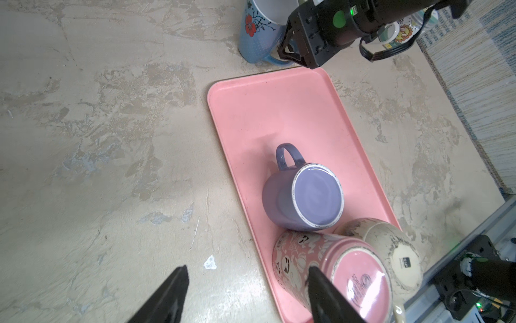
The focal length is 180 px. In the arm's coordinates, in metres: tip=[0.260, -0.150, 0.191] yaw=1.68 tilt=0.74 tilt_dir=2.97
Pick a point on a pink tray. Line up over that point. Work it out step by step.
Pink tray: at (279, 112)
Going straight down, the gripper lands at: (215, 223)
Error right in the picture ~ 0.115 m
Error up in the picture ~ 0.183 m
Picture right, in the arm's axes = (cos(yaw), sin(yaw)) = (cos(1.68), sin(1.68)) = (-0.109, 0.994)
Picture up, in the arm's axes = (-sin(yaw), cos(yaw)) = (-0.994, -0.109)
Move = error right * picture right + error up * picture up = 0.115 * (-0.109, 0.994) + 0.183 * (-0.994, -0.109) = (-0.194, 0.094) m
Target = tip + move = (0.260, -0.150) + (-0.194, 0.094) = (0.066, -0.056) m
Length of the move = sqrt((-0.194)**2 + 0.094**2) = 0.216 m
Lined up to begin with (within 0.02 m)? 0.216 >= 0.02, so no
